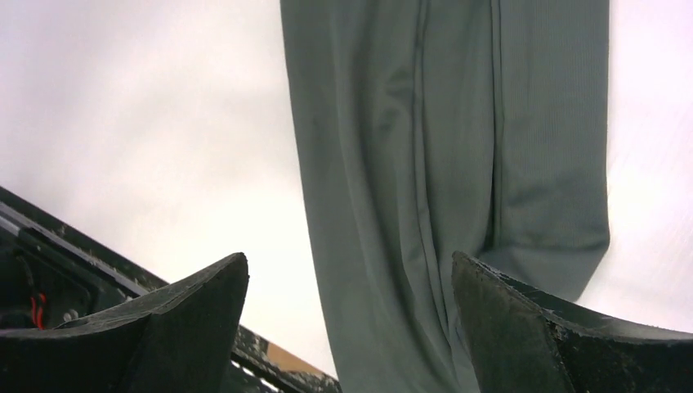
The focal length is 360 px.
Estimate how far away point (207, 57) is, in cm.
29.9
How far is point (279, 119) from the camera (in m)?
0.282
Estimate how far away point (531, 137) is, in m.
0.227
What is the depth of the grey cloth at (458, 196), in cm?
24.3
